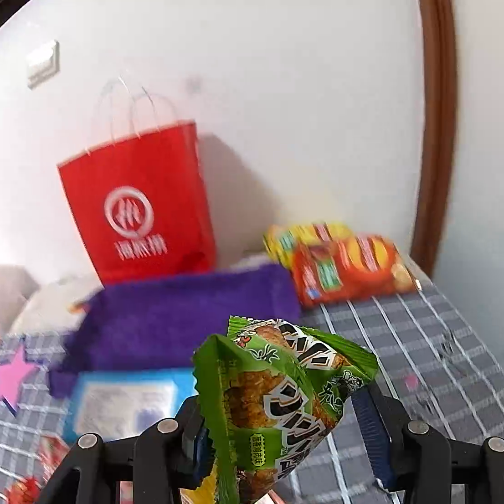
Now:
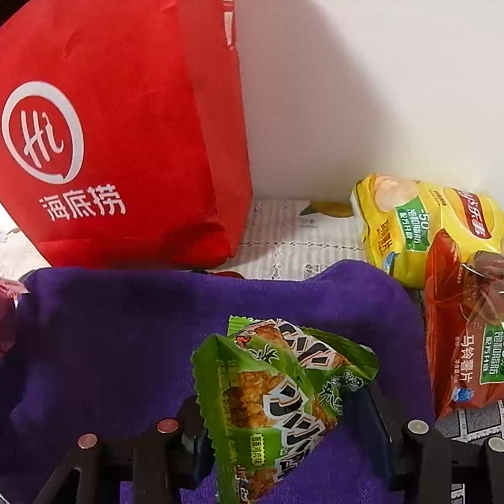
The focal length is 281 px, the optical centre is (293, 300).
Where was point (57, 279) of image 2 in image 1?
[120, 286]
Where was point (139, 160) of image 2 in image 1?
[173, 224]
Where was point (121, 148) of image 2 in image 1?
[167, 219]
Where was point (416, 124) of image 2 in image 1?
[290, 196]
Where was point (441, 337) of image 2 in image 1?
[298, 272]
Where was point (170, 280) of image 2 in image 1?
[185, 276]
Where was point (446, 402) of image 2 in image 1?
[306, 294]
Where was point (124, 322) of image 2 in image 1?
[161, 299]
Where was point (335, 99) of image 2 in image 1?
[248, 194]
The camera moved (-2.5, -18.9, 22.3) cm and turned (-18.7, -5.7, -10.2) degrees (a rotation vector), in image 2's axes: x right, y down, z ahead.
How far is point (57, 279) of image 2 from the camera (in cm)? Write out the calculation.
In image 1: (120, 286)
Lens distortion: too large to triangulate
Depth ≈ 18.4 cm
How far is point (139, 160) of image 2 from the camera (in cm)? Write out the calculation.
In image 1: (173, 224)
Lens distortion: too large to triangulate
Depth ≈ 12.9 cm
